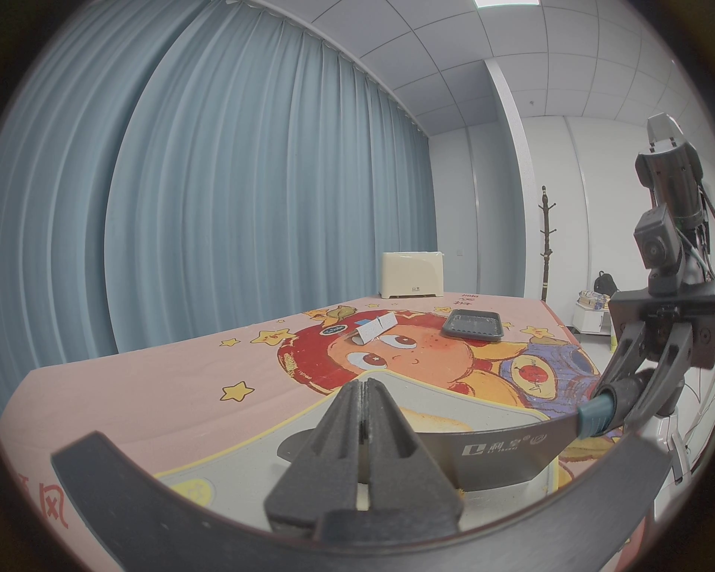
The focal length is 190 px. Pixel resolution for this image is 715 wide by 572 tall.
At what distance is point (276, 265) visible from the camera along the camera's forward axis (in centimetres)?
98.3

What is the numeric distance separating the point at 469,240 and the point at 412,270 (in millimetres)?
2409

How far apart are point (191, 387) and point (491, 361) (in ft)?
1.250

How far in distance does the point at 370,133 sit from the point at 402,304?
1713mm

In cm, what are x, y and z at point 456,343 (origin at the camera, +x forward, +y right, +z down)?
(28.8, 16.3, 9.5)

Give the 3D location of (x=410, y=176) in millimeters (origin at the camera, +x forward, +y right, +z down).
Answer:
(2096, 647, -1307)

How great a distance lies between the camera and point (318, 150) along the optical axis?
1086 mm

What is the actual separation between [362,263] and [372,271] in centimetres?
14.3

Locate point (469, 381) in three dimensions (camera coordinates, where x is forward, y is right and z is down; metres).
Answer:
(0.188, 0.129, 0.110)

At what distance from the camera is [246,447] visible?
0.106 m

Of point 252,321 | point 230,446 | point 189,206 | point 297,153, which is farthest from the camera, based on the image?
point 297,153

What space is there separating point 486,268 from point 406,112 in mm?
2427

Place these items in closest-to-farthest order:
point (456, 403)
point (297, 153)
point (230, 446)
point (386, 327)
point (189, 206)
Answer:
point (230, 446), point (456, 403), point (386, 327), point (189, 206), point (297, 153)

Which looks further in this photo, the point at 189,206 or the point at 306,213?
the point at 306,213

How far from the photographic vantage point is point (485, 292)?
2434 mm

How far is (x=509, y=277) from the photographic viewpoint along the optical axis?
2194 millimetres

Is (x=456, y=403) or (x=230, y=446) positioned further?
(x=456, y=403)

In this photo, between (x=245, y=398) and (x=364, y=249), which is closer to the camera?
(x=245, y=398)

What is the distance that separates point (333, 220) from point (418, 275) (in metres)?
0.813

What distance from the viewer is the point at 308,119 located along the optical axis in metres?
1.017

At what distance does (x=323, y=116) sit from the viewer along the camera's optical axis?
43.02 inches

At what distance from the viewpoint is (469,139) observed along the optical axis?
86.62 inches

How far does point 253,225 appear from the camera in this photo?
0.832 meters
